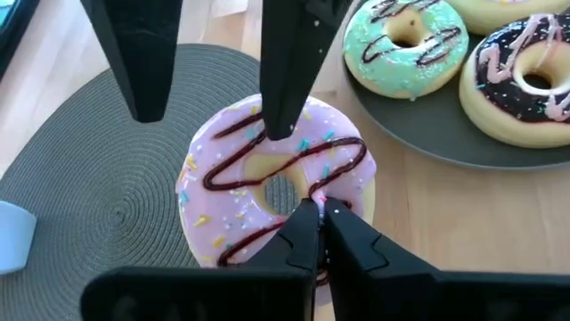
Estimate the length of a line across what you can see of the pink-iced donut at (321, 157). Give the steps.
Real size ≈ 7.5 cm
Edge pixels: (179, 199), (363, 142)
Size in pixels = √((363 − 179)² + (199 − 142)²) = 193 px
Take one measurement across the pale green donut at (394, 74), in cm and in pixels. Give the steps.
Real size ≈ 7.9 cm
Edge pixels: (344, 49), (466, 49)
Size in pixels = 466 − 344 = 122 px
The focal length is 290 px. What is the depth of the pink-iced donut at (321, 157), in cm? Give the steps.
Distance from the camera = focal length × real size ÷ size in pixels = 290 × 7.5 ÷ 193 = 11.3 cm
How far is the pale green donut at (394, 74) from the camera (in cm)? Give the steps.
Distance from the camera = focal length × real size ÷ size in pixels = 290 × 7.9 ÷ 122 = 18.8 cm
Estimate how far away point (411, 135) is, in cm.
19.9
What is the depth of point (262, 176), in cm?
11.6
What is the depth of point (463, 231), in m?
0.180
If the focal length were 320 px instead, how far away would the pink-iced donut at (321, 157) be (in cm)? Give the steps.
Distance from the camera = focal length × real size ÷ size in pixels = 320 × 7.5 ÷ 193 = 12.4 cm
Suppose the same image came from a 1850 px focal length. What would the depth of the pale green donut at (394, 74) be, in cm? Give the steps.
Distance from the camera = focal length × real size ÷ size in pixels = 1850 × 7.9 ÷ 122 = 119.8 cm
